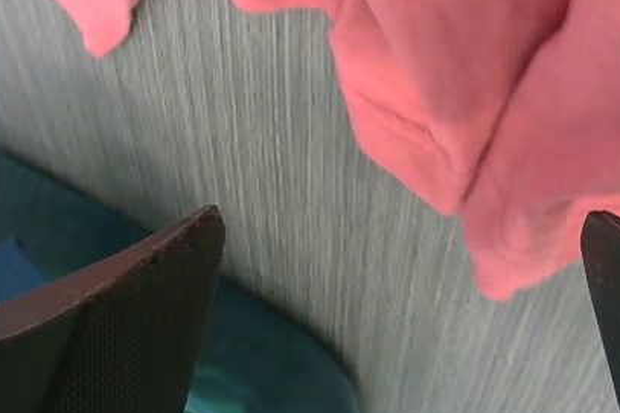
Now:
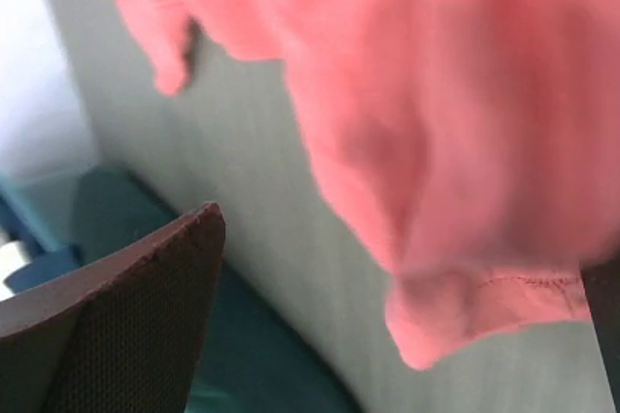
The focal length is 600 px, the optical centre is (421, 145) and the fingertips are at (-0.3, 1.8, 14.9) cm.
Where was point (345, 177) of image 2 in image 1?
[413, 132]
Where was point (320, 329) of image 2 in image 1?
[293, 288]
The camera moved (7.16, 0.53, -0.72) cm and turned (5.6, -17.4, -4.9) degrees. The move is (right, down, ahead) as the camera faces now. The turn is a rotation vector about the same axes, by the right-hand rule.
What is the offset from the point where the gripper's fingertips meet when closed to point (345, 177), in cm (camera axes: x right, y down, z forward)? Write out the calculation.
In image 1: (413, 132)
Lens distortion: small
Without the rotation = (413, 132) rotated by (-5.6, 17.4, 4.9) degrees = (599, 199)
Shift in x = 599 − 345 = 254 px
Pixels from centre = 599 − 421 = 178 px
Depth = (focal length × move right − pixels from centre × move ahead) / shift = (600 × 7.16 − 178 × (-0.72)) / 254 = (4296 − (-128.16)) / 254 = 4424.16 / 254 = 17.4 cm
Right of the camera = (x − centre x) × depth / focal length = (345 − 421) × 17.4 / 600 = -2.2 cm
Down from the camera = (y − centre y) × depth / focal length = (177 − 145) × 17.4 / 600 = 0.9 cm
From the fingertips = (right, down, depth) − fingertips = (-2.2, 0.9, 17.4) − (-0.3, 1.8, 14.9) = (-1.9, -0.9, 2.5) cm
Would the fingertips close on that exact spot? no
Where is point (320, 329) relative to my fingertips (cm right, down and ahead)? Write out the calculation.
In image 1: (293, 288)
Lens distortion: small
Without the rotation = (293, 288) rotated by (-5.6, 17.4, 4.9) degrees = (462, 344)
Shift in x = 462 − 320 = 142 px
Pixels from centre = 462 − 421 = 41 px
Depth = (focal length × move right − pixels from centre × move ahead) / shift = (600 × 7.16 − 41 × (-0.72)) / 142 = (4296 − (-29.52)) / 142 = 4325.52 / 142 = 30.5 cm
Right of the camera = (x − centre x) × depth / focal length = (320 − 421) × 30.5 / 600 = -5.1 cm
Down from the camera = (y − centre y) × depth / focal length = (329 − 145) × 30.5 / 600 = 9.4 cm
From the fingertips = (right, down, depth) − fingertips = (-5.1, 9.4, 30.5) − (-0.3, 1.8, 14.9) = (-4.8, 7.6, 15.6) cm
Would the fingertips close on that exact spot? no
